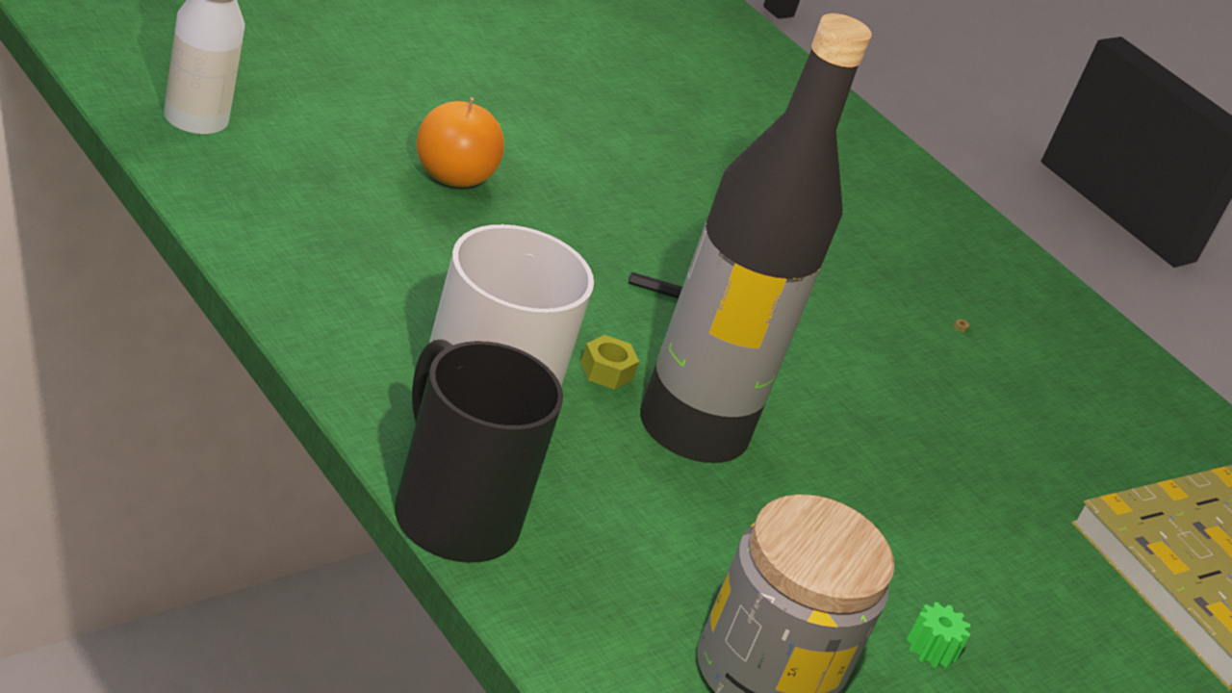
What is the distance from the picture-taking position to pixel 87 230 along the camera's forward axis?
1.619 meters

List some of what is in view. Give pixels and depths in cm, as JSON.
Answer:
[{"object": "jar", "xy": [797, 600], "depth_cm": 97.6}, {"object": "bottle", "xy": [756, 264], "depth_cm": 110.8}]

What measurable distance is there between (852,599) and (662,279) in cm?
43.1

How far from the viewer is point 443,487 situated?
1.038 metres

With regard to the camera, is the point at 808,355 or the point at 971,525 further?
the point at 808,355

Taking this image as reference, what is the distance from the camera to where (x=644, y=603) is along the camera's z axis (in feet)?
3.548

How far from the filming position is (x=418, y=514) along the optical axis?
3.474 ft

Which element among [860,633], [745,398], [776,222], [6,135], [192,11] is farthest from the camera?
[6,135]

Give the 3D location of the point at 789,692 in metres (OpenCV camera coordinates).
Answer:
(0.094, 0.188, 1.008)

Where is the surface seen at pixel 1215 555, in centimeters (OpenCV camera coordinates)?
(39.7, 13.9, 123.2)

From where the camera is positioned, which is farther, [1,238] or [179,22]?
[1,238]

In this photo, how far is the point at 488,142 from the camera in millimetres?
1347

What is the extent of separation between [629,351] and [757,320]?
13.8 cm

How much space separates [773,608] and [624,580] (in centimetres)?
13.5

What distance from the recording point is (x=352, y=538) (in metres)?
2.132

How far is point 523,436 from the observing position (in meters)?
1.017

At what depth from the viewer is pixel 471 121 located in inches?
52.93

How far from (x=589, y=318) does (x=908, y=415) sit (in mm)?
233
